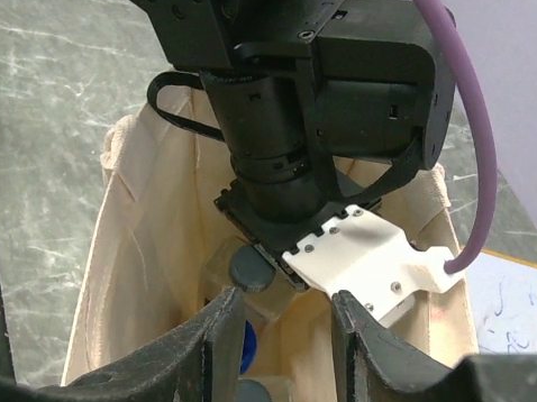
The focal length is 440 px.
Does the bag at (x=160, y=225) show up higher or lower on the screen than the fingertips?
higher

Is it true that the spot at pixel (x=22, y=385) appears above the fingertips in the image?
no

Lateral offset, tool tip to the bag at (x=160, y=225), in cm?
left by 9.4

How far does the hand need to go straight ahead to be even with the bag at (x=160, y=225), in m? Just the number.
0.114

